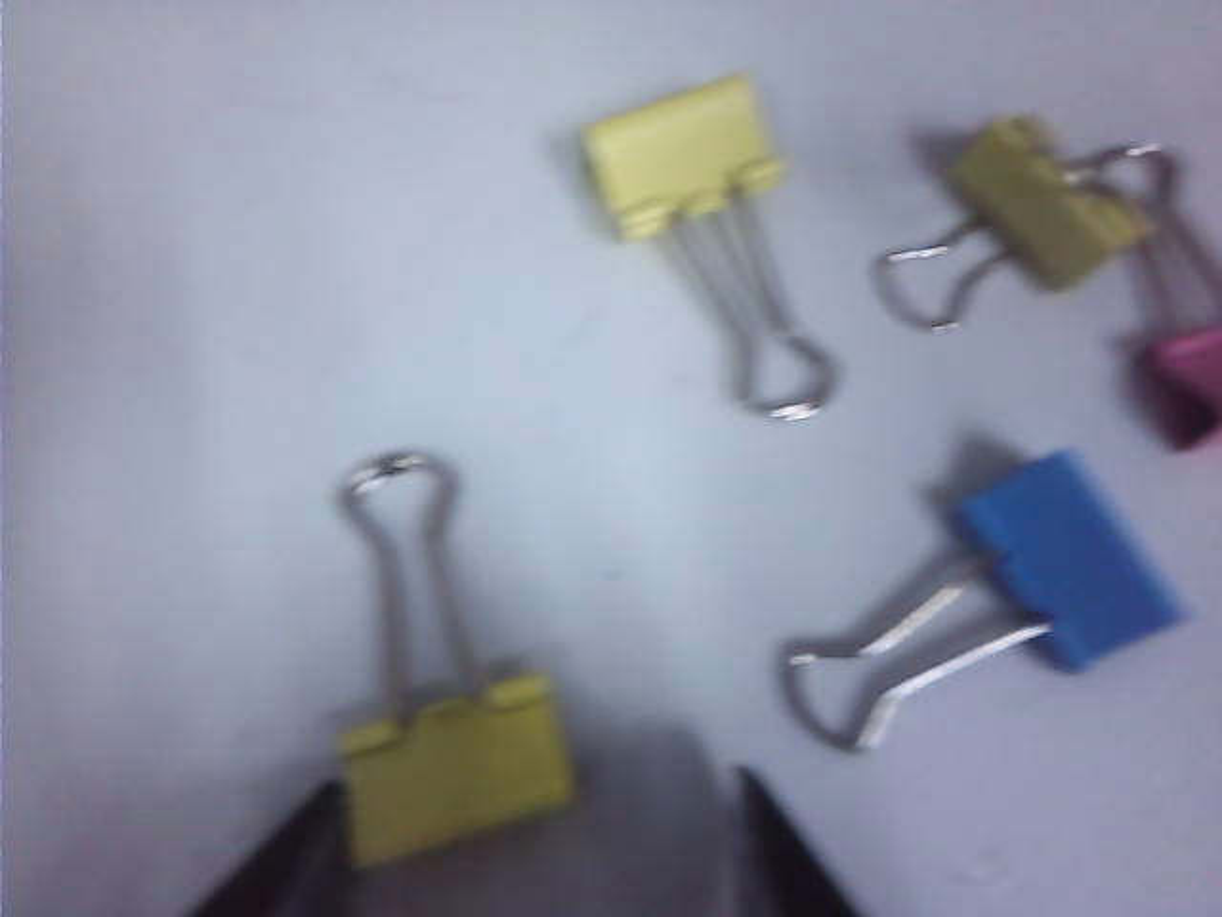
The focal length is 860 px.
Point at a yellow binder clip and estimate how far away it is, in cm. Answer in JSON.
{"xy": [680, 163], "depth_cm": 11.4}
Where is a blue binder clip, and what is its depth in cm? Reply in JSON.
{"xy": [1058, 553], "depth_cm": 10.7}
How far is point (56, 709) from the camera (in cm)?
10.1
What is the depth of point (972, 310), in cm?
12.0
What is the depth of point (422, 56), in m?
0.122
